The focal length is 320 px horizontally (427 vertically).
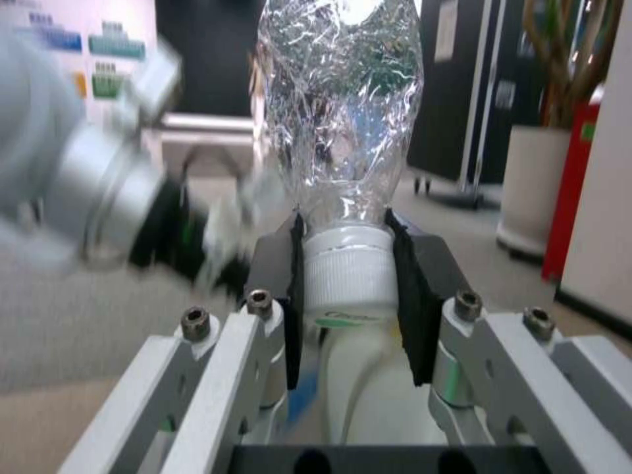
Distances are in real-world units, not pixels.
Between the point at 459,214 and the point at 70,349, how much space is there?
7.212ft

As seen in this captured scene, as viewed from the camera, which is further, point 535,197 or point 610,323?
point 535,197

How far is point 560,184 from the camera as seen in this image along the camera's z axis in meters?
1.370

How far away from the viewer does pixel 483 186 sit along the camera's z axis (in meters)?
2.255

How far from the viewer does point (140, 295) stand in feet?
3.385

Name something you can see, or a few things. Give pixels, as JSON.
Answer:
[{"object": "crumpled bottle", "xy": [342, 112]}]

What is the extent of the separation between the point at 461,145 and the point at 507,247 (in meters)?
0.758

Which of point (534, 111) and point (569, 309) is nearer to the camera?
point (569, 309)

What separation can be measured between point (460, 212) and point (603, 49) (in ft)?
3.462

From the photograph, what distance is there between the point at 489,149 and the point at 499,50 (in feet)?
1.585

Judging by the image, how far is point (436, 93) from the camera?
246.8 centimetres

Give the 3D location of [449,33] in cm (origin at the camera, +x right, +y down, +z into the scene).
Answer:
(96.8, -111.2, 232.2)

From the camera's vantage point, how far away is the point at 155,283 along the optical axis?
1081 millimetres

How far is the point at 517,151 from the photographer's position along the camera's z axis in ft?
4.988

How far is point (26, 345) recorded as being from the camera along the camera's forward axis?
79.7cm

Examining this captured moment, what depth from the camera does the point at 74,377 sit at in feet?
2.326

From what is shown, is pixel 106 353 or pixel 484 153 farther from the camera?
pixel 484 153

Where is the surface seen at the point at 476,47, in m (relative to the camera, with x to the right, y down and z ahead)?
(1.055, -0.934, 2.099)
